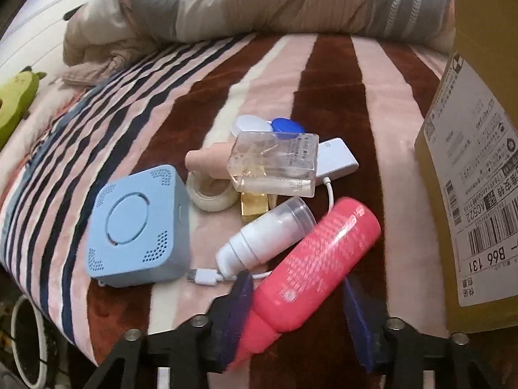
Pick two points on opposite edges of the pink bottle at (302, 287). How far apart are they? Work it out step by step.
Real span ~ 2.9 cm
Opposite edges: (278, 265), (320, 304)
Apparent span = sqrt((320 - 278)**2 + (304 - 265)**2) = 57 px
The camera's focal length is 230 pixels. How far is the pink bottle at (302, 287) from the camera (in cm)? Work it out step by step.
Depth = focal length * real span / apparent span = 230 * 2.9 / 57 = 11.7 cm
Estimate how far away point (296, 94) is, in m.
0.217
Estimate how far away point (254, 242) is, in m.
0.128
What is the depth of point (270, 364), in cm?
10.7
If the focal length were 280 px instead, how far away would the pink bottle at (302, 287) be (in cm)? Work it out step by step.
Depth = focal length * real span / apparent span = 280 * 2.9 / 57 = 14.2 cm
